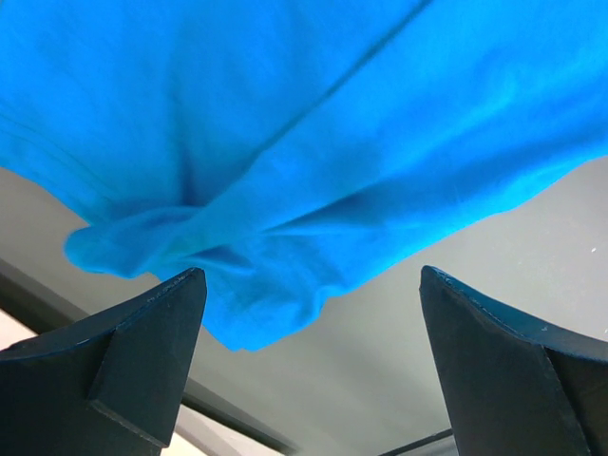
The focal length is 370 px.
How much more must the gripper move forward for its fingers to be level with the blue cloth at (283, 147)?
~0.040 metres

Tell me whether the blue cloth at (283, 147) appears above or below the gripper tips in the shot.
above

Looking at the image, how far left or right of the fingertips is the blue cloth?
left 0.012 metres

